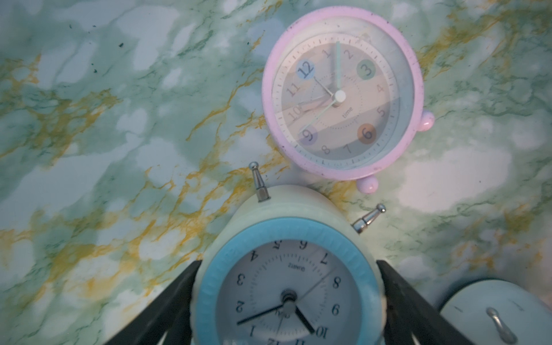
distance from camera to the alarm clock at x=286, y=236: 7.5 centimetres.
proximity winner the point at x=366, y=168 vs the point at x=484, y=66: The point at x=366, y=168.
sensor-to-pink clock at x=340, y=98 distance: 11.0 centimetres.
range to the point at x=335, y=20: 10.3 centimetres.
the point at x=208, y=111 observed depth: 12.8 centimetres.
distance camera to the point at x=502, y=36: 13.8 centimetres.
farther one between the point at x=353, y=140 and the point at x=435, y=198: The point at x=435, y=198.
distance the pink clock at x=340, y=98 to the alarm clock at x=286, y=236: 7.6 centimetres.
